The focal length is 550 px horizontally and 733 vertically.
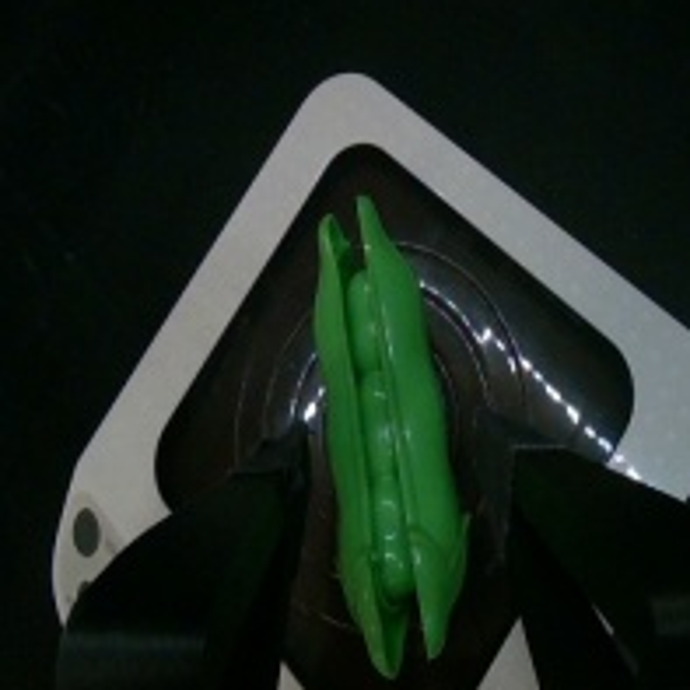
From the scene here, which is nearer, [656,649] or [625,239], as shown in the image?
[656,649]

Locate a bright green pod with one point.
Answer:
(383, 457)

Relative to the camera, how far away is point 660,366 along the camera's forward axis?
159 millimetres

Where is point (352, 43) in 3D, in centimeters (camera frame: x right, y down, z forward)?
(0.3, -9.5, 23.5)

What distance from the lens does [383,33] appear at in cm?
23.2

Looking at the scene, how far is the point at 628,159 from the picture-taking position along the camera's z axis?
19.1 centimetres

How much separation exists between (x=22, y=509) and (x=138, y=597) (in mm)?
178

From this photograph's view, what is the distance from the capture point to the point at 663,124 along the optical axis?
0.19 metres

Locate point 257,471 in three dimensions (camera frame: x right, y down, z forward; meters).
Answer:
(-0.018, 0.019, 0.113)

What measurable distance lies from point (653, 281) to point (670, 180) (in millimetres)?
29

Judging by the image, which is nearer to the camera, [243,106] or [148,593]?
[148,593]

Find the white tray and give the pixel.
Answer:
(614,352)

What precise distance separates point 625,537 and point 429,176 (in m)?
0.13

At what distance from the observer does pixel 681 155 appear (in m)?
0.19

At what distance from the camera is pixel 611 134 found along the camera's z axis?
0.20m

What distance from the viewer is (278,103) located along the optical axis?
23.8 cm

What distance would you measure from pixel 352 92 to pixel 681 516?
16.5 cm

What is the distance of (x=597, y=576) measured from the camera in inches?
3.26

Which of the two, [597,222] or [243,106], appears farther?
[243,106]
